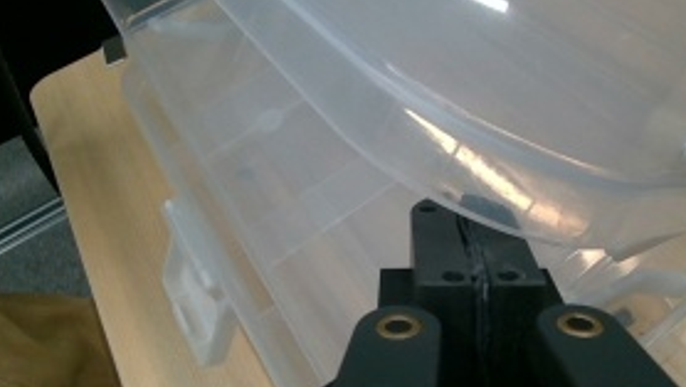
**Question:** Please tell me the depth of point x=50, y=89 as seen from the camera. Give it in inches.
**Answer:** roughly 22.3 inches

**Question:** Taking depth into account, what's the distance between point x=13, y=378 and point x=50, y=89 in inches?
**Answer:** roughly 13.4 inches

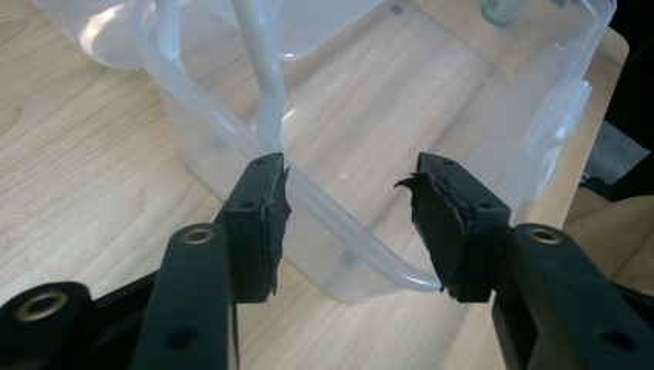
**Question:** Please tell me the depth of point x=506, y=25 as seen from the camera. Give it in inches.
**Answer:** roughly 15.8 inches

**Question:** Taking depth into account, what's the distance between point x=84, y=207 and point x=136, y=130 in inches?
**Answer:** roughly 2.4 inches

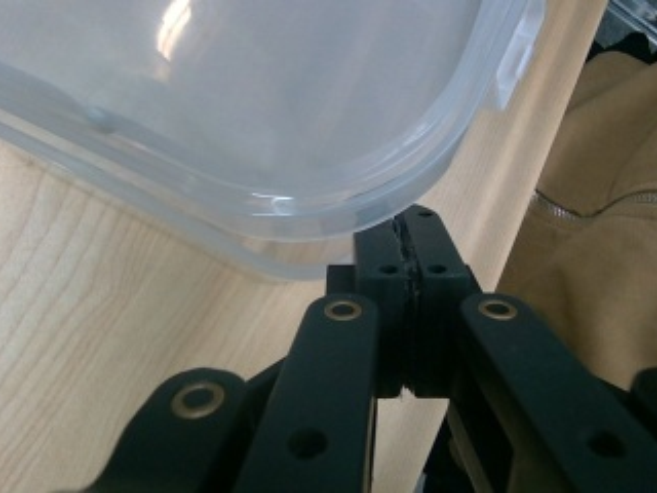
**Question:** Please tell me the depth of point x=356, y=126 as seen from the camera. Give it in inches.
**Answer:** roughly 9.7 inches

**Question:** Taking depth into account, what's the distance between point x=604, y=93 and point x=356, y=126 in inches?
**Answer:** roughly 7.8 inches

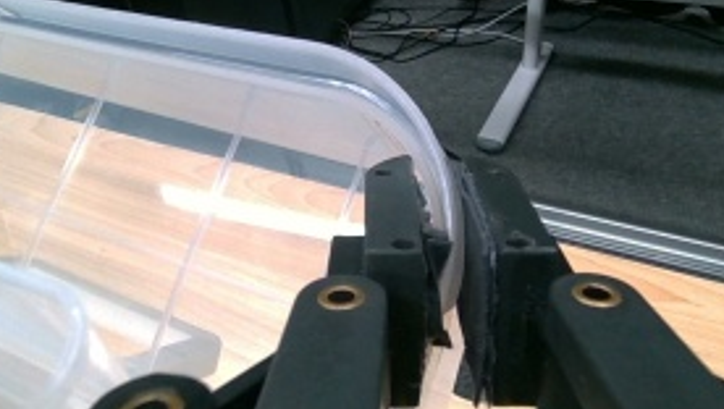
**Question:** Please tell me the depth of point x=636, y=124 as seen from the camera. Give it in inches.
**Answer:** roughly 54.5 inches

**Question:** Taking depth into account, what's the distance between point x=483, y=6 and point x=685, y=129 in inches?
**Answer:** roughly 31.9 inches

